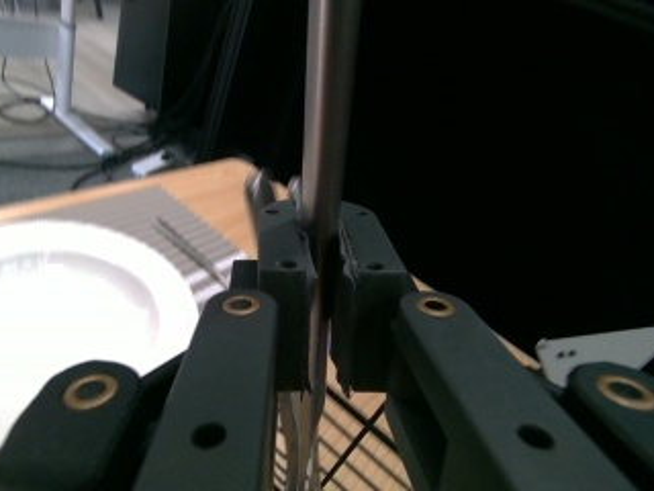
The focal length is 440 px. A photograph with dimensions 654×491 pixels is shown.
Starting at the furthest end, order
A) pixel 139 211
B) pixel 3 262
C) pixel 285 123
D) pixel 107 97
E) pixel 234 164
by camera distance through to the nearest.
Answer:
1. pixel 107 97
2. pixel 285 123
3. pixel 234 164
4. pixel 139 211
5. pixel 3 262

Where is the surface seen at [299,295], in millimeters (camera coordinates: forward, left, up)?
(80, 5, -9)

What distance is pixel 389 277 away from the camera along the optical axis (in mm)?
81

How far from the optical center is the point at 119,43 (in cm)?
187.7

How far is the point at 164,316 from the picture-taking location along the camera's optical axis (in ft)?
1.121

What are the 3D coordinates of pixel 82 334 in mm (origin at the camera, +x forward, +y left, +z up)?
(323, 188, -69)

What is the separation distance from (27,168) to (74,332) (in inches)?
56.35

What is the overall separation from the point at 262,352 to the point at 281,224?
3.9 centimetres

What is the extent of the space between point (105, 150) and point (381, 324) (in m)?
1.863

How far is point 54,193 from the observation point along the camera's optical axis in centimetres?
138.0

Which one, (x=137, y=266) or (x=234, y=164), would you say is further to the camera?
(x=234, y=164)

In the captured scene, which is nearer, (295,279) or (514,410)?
(514,410)

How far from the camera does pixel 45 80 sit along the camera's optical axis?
6.482ft

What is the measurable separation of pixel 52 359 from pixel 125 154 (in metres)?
1.618

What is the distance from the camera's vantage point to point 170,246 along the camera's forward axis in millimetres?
456

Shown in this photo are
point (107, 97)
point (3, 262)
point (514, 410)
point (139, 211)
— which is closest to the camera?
point (514, 410)

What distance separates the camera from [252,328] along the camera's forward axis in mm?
68

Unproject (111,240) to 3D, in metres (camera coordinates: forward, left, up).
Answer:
(0.380, 0.194, 0.005)

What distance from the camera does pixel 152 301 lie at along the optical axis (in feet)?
1.159

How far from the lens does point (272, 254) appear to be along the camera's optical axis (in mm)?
84

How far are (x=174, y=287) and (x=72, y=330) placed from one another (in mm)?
84

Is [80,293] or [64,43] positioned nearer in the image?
[80,293]

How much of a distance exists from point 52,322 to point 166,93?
172.2 centimetres
